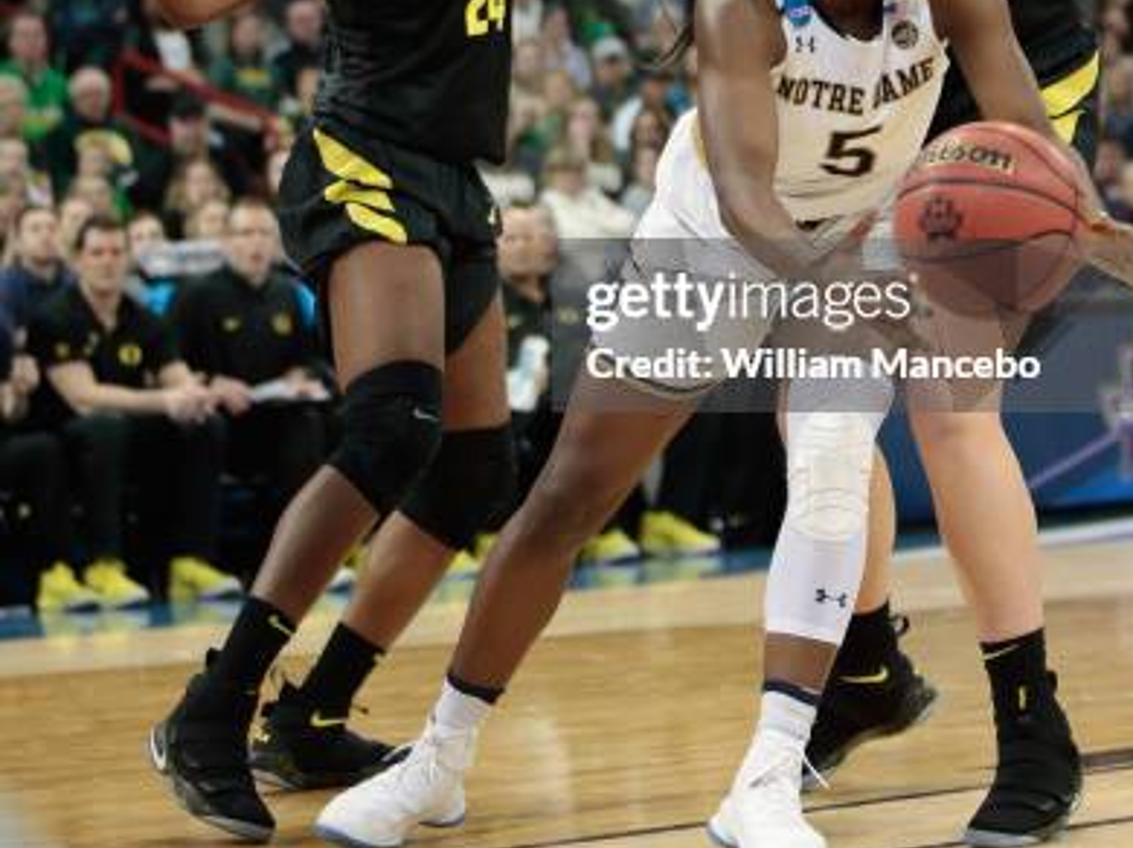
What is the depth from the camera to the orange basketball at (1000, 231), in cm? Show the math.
Edge pixels: (988, 121), (988, 315)
Physical size across the view ≈ 29.1 cm
Size in pixels = 315 - 121 = 194 px
Focal length ≈ 2820 px
Distance = focal length · physical size / size in pixels = 2820 · 29.1 / 194 = 423.0 cm
